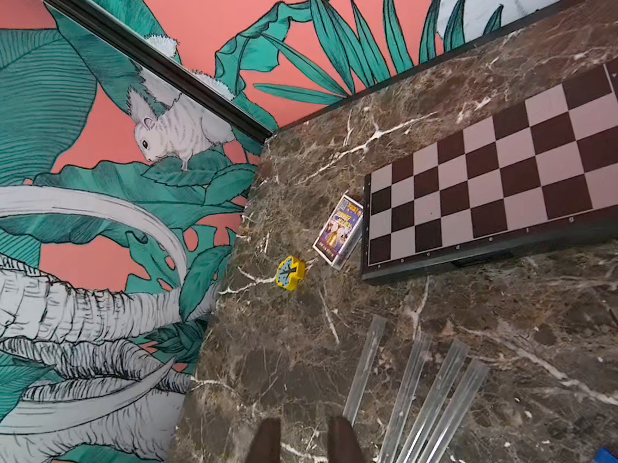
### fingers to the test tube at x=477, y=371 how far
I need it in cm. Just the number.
29.3

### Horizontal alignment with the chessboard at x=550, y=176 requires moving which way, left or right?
right

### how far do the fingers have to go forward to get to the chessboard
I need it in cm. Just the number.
24.4

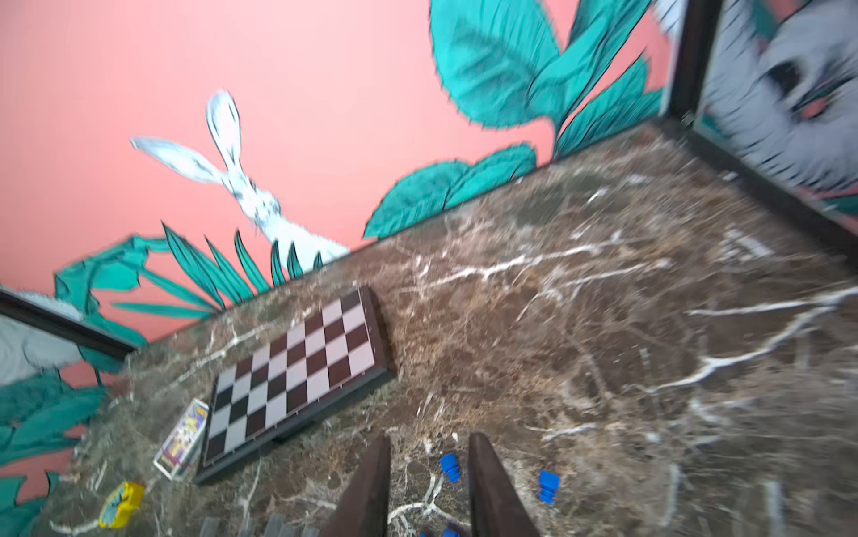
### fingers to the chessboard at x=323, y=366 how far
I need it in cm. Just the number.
33.2

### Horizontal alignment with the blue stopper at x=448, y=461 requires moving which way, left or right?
right

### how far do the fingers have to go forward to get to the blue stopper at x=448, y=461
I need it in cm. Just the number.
12.1

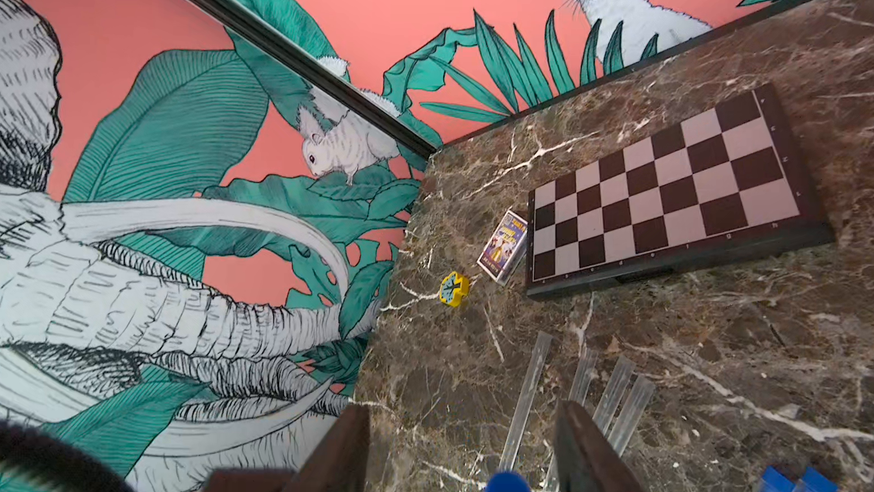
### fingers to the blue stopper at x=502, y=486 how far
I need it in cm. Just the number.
1.7

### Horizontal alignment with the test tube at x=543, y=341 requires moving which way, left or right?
right

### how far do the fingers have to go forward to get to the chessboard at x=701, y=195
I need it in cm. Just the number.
25.6

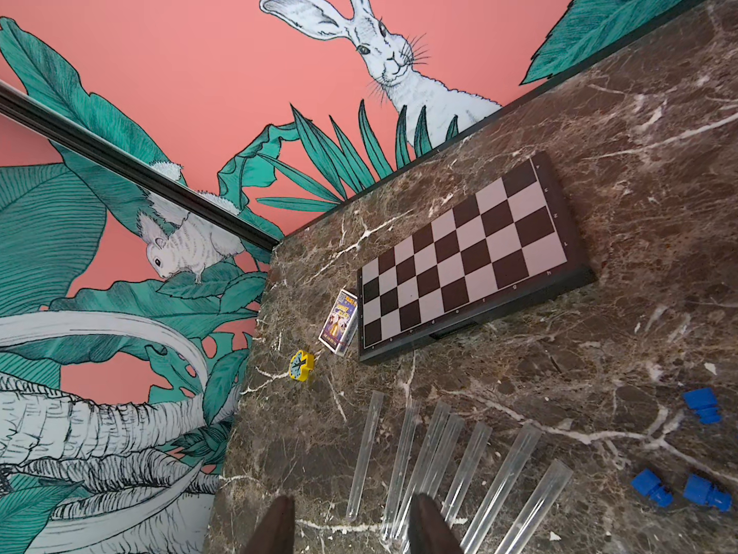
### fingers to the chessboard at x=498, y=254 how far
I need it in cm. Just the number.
33.1

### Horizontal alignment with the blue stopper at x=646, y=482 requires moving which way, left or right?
right

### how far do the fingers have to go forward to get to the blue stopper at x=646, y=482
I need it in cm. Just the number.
10.5

